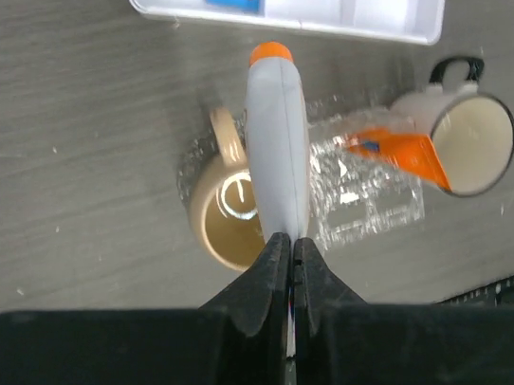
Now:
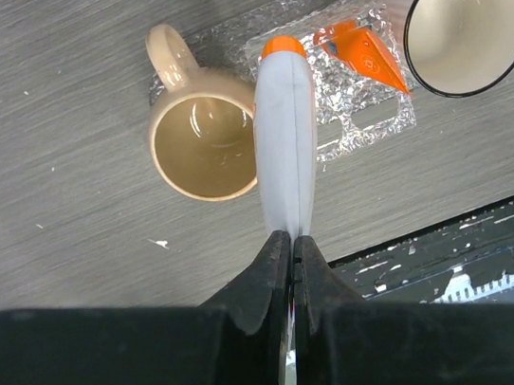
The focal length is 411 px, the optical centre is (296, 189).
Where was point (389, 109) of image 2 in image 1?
[405, 202]
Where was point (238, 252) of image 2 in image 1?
hidden
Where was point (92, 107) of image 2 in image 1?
[118, 173]
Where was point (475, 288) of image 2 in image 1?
hidden
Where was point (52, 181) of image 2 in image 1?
[52, 243]
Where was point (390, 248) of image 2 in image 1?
hidden
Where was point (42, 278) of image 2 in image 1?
hidden
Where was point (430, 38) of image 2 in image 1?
hidden
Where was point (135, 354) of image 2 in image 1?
on the gripper
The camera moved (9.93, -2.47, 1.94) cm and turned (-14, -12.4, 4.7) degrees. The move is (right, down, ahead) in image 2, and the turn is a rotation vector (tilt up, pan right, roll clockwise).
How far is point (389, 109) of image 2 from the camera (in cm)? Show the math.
Match in image 1: (405, 202)
Lens distortion: small
Corrected for the turn = (405, 202) rotated by (14, 12.4, -4.7) degrees = (509, 82)
Disparity in x = 509 - 389 = 120 px
Pixels from centre = 509 - 296 = 213 px
Depth = (focal length · move right - pixels from centre · move ahead) / disparity = (411 · 9.93 - 213 · 1.94) / 120 = (4081.23 - 413.22) / 120 = 3668.01 / 120 = 30.6 cm
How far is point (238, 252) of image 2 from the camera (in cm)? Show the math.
Match in image 1: hidden, so can't triangulate
Depth by eye ≈ 45.8 cm
